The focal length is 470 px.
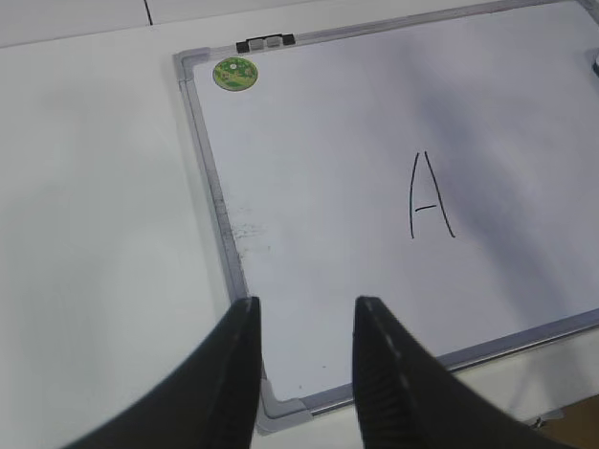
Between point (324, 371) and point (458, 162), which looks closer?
point (324, 371)

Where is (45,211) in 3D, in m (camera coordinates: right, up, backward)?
(-0.262, 0.014, -0.488)

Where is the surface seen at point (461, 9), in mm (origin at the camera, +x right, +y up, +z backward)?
(225, 299, -649)

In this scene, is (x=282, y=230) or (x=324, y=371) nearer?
(x=324, y=371)

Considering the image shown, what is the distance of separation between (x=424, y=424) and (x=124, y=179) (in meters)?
0.49

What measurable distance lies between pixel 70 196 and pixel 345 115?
31.9 centimetres

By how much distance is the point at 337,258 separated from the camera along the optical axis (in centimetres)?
47.9

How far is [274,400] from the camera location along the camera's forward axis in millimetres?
418

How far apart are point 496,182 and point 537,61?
20.6cm

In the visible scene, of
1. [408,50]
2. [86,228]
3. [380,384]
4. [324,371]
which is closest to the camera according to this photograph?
[380,384]

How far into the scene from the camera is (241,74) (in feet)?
1.90

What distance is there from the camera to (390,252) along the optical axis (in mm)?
485

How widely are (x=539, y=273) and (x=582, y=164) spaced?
0.16 metres

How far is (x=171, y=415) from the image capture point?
0.07m

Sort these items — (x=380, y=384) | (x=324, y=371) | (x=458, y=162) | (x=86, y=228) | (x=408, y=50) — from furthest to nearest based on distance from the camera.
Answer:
(x=408, y=50), (x=458, y=162), (x=86, y=228), (x=324, y=371), (x=380, y=384)

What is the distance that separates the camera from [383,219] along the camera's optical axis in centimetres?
50.1

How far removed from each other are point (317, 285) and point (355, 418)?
0.12 metres

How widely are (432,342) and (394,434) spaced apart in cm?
39.1

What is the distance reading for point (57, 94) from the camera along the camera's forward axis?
55.5 cm

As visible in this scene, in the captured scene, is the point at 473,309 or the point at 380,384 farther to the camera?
the point at 473,309

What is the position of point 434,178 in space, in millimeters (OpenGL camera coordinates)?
(151, 52, -526)

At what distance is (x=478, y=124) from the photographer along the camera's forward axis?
1.844ft

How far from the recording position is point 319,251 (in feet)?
1.58
